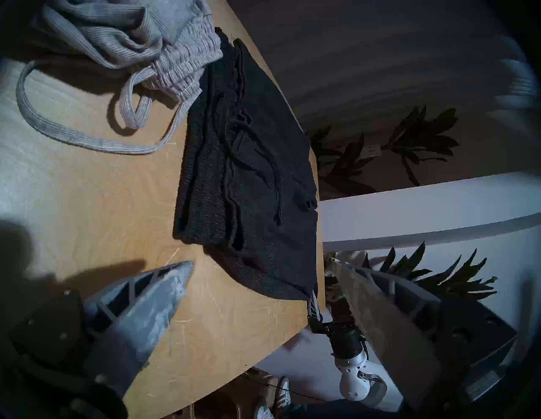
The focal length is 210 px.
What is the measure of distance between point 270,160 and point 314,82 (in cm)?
97.9

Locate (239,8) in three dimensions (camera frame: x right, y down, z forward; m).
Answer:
(-0.106, -0.802, 0.698)

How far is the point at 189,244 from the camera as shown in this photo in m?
0.20

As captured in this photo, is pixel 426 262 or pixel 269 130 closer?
pixel 269 130

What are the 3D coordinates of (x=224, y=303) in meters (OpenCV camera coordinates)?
(-0.047, 0.109, 0.227)

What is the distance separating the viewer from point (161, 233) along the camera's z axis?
168 mm

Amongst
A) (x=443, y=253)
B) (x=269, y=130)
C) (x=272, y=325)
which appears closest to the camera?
(x=272, y=325)

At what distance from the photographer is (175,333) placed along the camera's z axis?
164 mm

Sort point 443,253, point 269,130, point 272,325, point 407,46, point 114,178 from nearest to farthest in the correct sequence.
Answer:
point 114,178
point 272,325
point 269,130
point 407,46
point 443,253

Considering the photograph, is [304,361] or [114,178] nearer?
[114,178]

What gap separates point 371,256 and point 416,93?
106.8cm

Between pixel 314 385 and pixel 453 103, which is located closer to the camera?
pixel 453 103

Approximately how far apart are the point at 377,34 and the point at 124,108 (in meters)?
1.14

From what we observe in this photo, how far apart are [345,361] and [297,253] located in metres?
0.29

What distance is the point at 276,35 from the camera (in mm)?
817

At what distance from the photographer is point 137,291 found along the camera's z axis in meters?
0.07

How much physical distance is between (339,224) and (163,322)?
0.96m

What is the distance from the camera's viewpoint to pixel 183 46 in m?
0.15

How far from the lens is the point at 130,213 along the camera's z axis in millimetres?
145

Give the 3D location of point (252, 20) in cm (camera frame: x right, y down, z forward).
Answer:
(-5.5, -78.6, 75.1)

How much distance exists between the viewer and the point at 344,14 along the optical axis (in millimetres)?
701

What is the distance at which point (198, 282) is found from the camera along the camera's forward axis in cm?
19.8

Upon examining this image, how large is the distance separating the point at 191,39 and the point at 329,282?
48.40 inches
